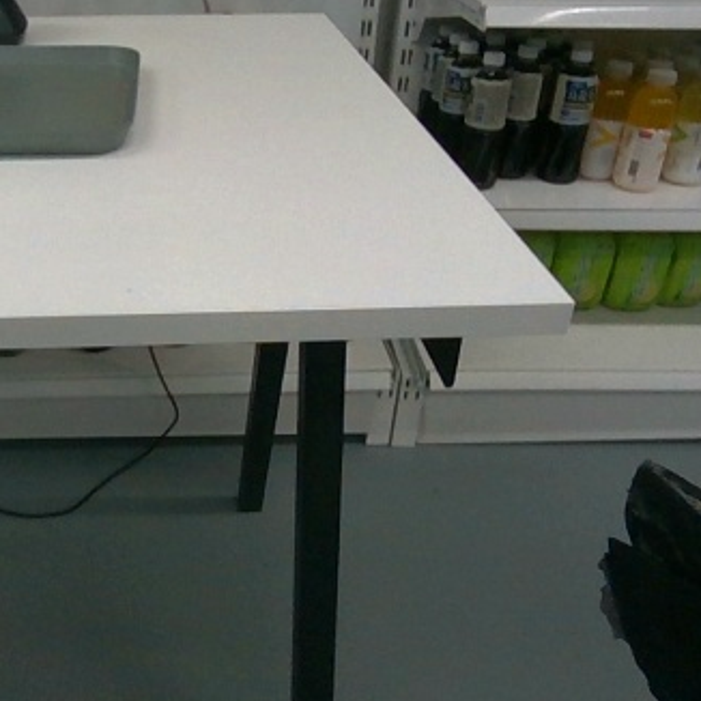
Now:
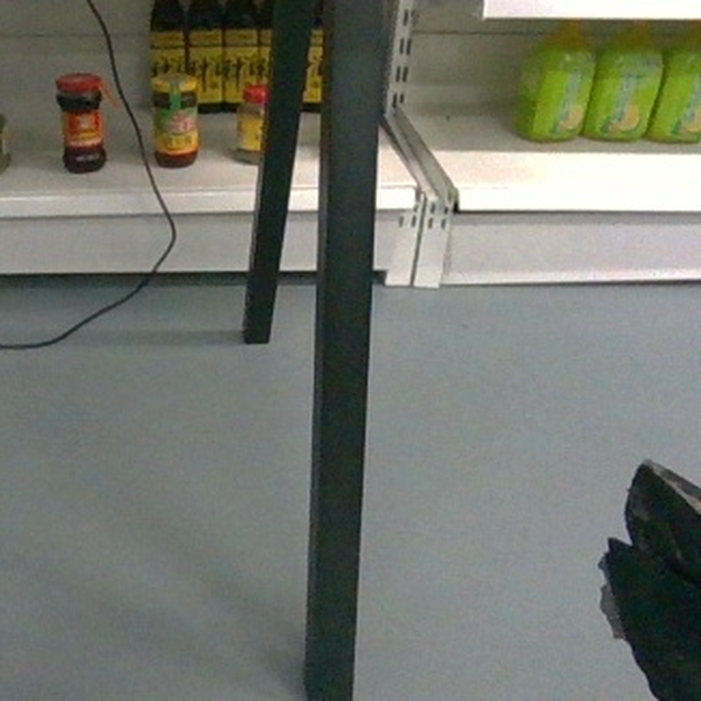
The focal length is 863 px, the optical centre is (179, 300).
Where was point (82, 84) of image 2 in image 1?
hidden
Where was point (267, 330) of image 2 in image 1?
[260, 496]
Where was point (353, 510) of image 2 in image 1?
out of view
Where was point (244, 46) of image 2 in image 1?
hidden
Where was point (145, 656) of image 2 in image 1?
out of view
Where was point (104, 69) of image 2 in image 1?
hidden
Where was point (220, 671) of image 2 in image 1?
out of view
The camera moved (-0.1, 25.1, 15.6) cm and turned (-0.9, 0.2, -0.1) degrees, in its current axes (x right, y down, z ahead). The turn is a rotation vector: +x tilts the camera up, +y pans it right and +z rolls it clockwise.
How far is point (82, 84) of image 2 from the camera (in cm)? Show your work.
In image 1: hidden, so can't triangulate
Estimated depth ≈ 123.3 cm
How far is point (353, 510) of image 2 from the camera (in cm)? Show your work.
In image 1: out of view, so can't triangulate
Estimated depth ≈ 67.2 cm
